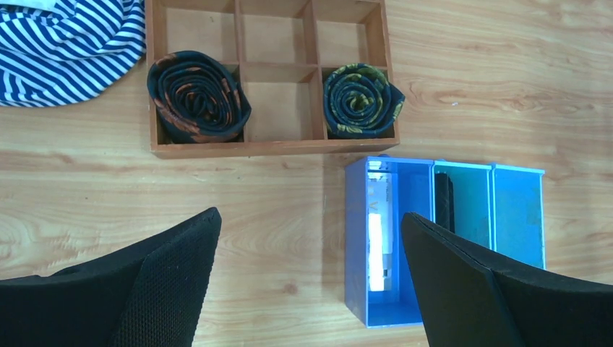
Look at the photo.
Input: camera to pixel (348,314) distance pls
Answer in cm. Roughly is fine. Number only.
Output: 37
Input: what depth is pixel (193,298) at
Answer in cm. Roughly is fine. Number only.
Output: 12
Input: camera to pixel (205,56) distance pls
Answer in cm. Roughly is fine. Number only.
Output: 29
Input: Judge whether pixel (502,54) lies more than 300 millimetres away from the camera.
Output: Yes.
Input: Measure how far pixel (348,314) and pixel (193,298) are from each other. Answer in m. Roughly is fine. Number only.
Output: 0.29
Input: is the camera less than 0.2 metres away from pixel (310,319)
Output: No.
